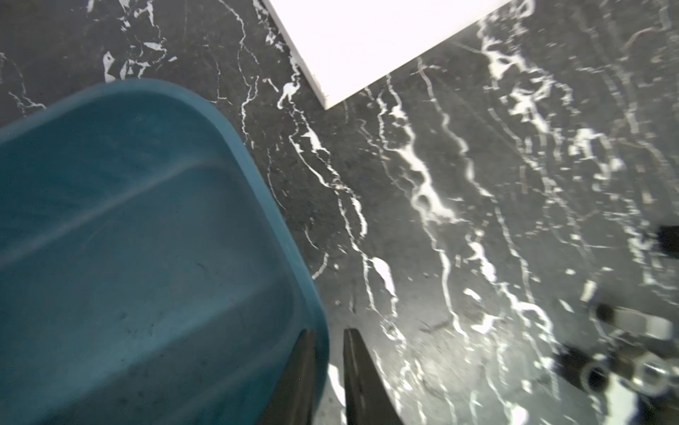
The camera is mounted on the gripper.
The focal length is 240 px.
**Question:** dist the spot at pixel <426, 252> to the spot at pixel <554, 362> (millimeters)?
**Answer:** 114 millimetres

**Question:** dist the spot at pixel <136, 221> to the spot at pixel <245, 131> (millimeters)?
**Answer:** 88 millimetres

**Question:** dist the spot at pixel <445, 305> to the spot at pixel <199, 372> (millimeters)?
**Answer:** 164 millimetres

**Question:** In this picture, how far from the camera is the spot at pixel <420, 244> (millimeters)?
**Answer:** 166 millimetres

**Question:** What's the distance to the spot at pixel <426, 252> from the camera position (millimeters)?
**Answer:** 166 millimetres

